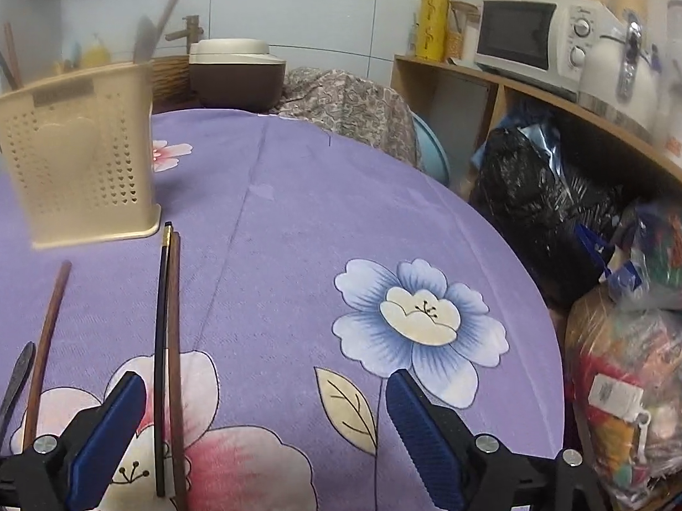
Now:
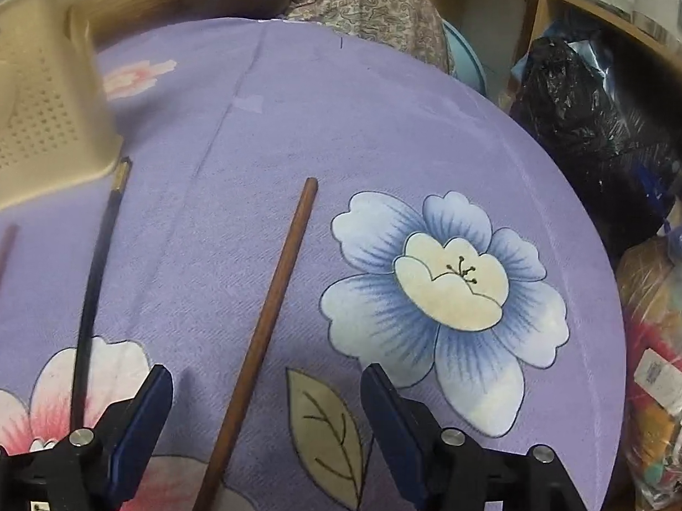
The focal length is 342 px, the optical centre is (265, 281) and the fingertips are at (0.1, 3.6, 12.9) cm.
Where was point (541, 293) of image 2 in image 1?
[485, 322]
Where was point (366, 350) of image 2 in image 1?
[366, 356]
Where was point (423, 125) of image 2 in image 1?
[395, 212]
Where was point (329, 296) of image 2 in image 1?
[338, 324]
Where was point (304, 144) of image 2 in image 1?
[309, 225]
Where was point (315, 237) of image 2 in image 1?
[324, 288]
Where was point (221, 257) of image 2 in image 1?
[258, 300]
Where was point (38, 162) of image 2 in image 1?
[96, 213]
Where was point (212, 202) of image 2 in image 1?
[245, 262]
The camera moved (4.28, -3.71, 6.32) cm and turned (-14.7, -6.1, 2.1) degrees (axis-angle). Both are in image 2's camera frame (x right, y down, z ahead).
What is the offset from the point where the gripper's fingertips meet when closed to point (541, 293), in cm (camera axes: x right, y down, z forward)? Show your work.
In image 1: (485, 322)
Lens distortion: too large to triangulate
Depth by eye ≈ 14.4 cm
Right of the camera ≈ 15.4 cm
Down from the camera ≈ 0.6 cm
From the fingertips = (right, down, depth) - fingertips = (15.4, 0.6, 14.4) - (0.1, 3.6, 12.9) = (15.3, -3.0, 1.5) cm
Between the fingers? no
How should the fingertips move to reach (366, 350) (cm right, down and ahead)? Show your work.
In image 1: (366, 356)
Lens distortion: small
With the camera's turn undone = (366, 356) rotated by (14.7, 6.1, -2.1) degrees = (406, 264)
Parallax in y = 264 - 350 = -86 px
Pixels from centre = 264 - 281 = -17 px
Depth = (focal length · move down - pixels from centre · move ahead) / parallax = (342 · (-3.71) - (-17) · 6.32) / (-86) = (-1268.82 - (-107.44)) / (-86) = -1161.38 / (-86) = 13.5 cm
Right of the camera ≈ 4.2 cm
Down from the camera ≈ 2.8 cm
From the fingertips = (right, down, depth) - fingertips = (4.2, 2.8, 13.5) - (0.1, 3.6, 12.9) = (4.1, -0.8, 0.6) cm
Between the fingers? maybe
